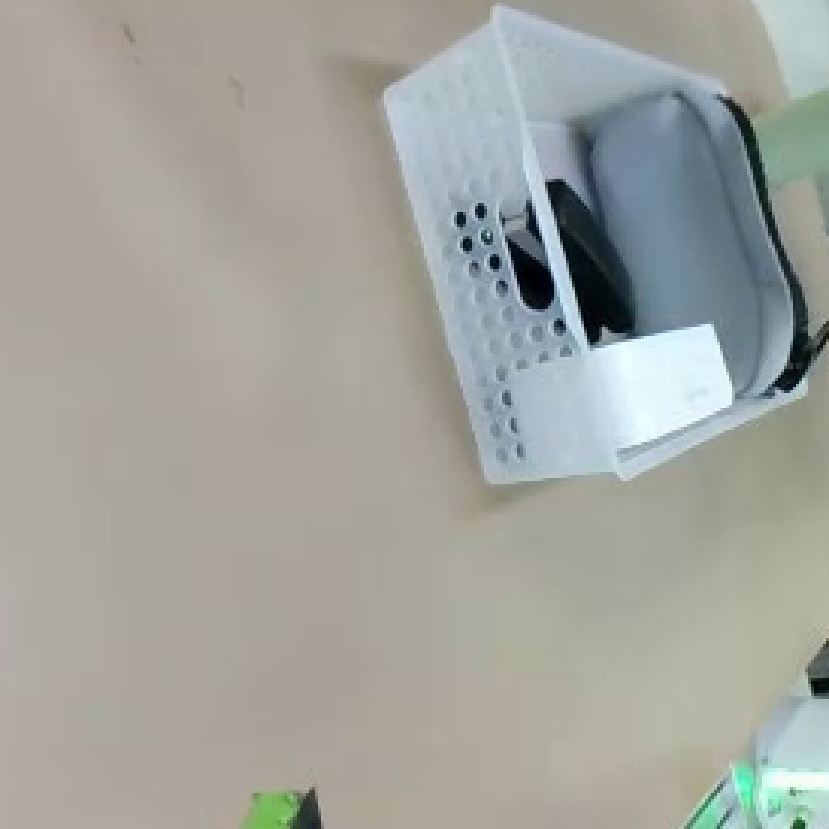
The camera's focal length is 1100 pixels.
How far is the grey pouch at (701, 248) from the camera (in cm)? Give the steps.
Real span ≈ 18.8 cm
Edge pixels: (641, 98), (759, 393)
Span in pixels = √((759 - 641)² + (393 - 98)²) = 318 px
Distance = focal length · real span / span in pixels = 1100 · 18.8 / 318 = 65.0 cm
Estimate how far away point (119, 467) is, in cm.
33.6
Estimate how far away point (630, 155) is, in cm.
63.1
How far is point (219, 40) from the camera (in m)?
0.403
